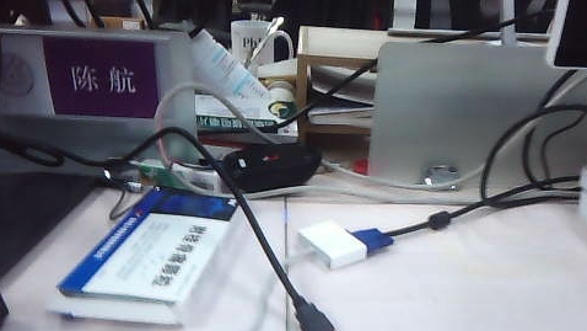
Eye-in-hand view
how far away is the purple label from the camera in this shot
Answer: 574 mm
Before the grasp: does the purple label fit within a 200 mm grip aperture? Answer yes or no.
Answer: Yes
